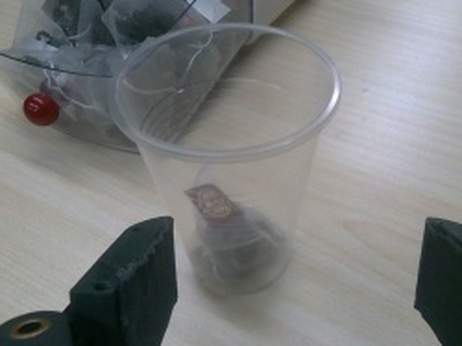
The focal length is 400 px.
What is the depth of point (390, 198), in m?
0.217
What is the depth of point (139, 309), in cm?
7.6
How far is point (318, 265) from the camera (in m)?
0.191
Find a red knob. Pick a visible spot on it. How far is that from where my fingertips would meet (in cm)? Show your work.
Where the fingertips would meet: pixel (291, 245), depth: about 11.2 cm
Red knob: pixel (41, 108), depth: about 21.1 cm
Ahead = object depth - fingertip depth = 21.1 - 11.2 = 9.9 cm
Right of the fingertips: about -12.4 cm
Down from the fingertips: about -6.5 cm
Straight-line distance = sqrt(ahead^2 + right^2 + down^2) = sqrt(9.9^2 + (-12.4)^2 + (-6.5)^2) = 17.1 cm
